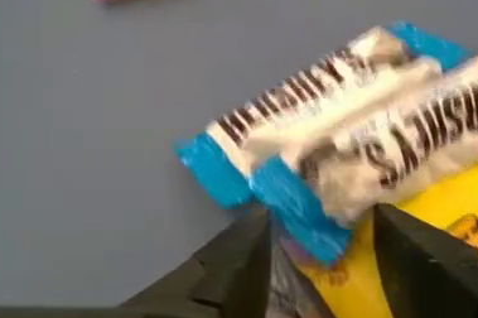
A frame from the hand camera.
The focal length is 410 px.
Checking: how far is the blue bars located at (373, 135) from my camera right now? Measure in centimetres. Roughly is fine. 11 centimetres.
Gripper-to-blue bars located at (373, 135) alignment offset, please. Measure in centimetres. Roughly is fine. Correction is 1 centimetre right and 2 centimetres up.
